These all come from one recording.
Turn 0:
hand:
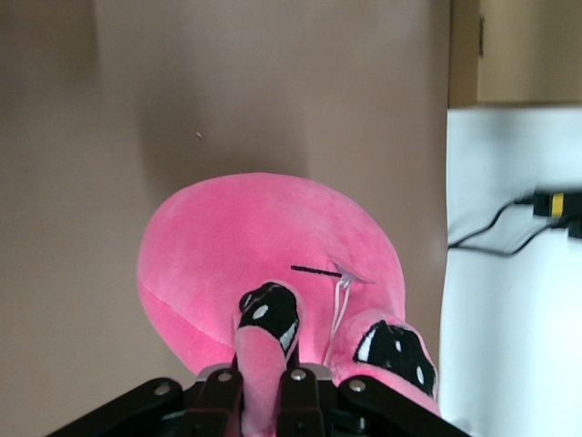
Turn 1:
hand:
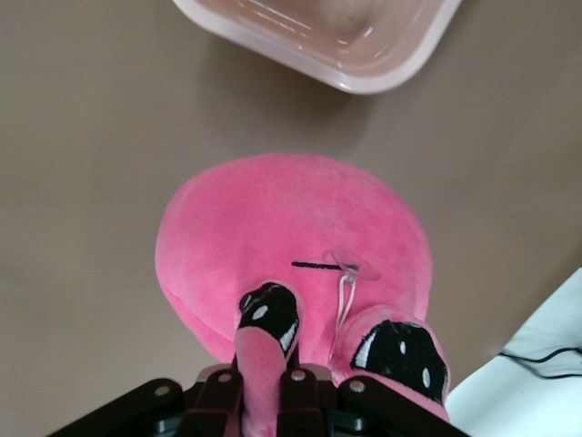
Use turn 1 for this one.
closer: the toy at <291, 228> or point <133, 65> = toy at <291, 228>
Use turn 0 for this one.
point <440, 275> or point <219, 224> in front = point <219, 224>
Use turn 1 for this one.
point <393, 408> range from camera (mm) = 98
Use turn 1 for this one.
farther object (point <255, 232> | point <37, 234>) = point <37, 234>
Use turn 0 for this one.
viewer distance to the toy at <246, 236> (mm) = 208
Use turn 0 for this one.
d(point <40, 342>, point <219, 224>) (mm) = 358
